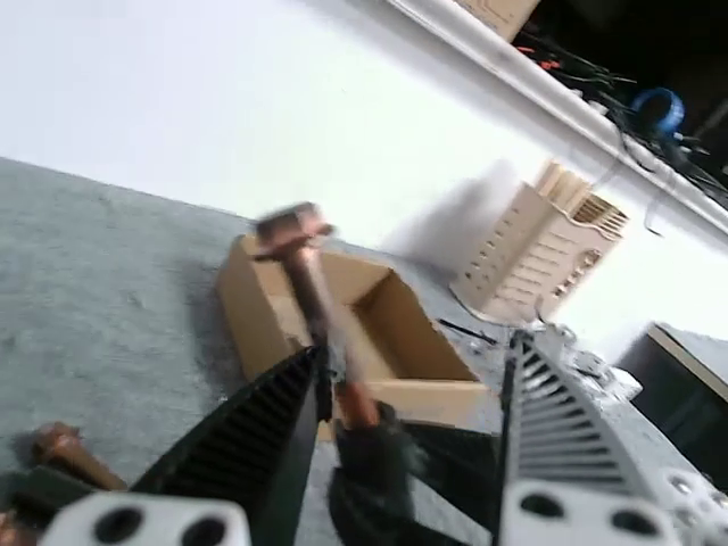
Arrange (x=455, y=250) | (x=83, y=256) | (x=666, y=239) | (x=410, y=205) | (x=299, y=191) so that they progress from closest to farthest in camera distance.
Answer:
(x=83, y=256) → (x=299, y=191) → (x=410, y=205) → (x=455, y=250) → (x=666, y=239)

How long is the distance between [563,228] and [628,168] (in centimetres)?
28.0

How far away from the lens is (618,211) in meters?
0.618

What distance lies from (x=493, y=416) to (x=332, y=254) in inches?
7.62

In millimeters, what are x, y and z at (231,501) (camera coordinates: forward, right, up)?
(80, -21, -35)

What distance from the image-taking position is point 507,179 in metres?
0.656

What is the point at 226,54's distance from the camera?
1.376 feet

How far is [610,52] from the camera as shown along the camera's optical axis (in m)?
0.812

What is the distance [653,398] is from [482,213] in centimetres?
86.2

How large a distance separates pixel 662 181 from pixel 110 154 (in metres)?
0.779

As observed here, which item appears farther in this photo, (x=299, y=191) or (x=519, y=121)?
(x=519, y=121)

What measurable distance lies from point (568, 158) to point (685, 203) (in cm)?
34.0

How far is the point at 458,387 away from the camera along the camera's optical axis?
1.123 feet

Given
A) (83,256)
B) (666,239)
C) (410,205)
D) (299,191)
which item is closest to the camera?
(83,256)

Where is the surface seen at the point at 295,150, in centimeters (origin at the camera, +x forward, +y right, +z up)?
(49.8, -6.7, 12.0)

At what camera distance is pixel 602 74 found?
750 millimetres

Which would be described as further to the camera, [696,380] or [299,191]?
[696,380]

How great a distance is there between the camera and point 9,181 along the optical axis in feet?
1.204

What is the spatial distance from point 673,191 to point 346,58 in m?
0.648

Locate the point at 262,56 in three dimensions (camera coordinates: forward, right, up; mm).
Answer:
(433, -86, 183)

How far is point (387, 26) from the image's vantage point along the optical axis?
46.8cm

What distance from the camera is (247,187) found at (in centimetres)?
49.7

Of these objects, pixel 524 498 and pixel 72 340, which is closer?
pixel 524 498
